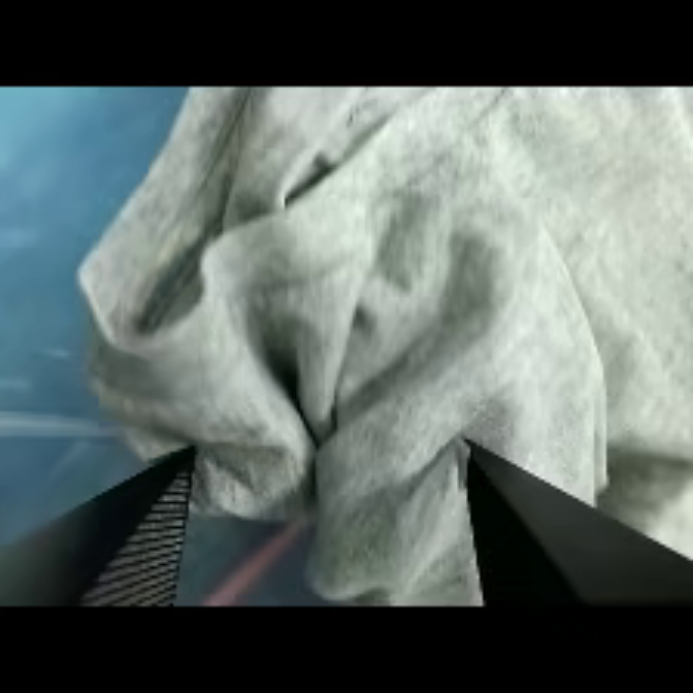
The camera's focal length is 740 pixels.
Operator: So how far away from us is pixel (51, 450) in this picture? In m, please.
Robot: 0.156 m
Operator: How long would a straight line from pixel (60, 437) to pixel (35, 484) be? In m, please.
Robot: 0.011 m
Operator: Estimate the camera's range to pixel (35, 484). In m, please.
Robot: 0.155 m
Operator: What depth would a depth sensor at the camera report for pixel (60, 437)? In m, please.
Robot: 0.157 m
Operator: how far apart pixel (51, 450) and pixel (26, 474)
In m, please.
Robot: 0.007 m
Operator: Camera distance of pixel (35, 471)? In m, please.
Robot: 0.155 m
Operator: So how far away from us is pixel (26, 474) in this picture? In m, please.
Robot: 0.154 m
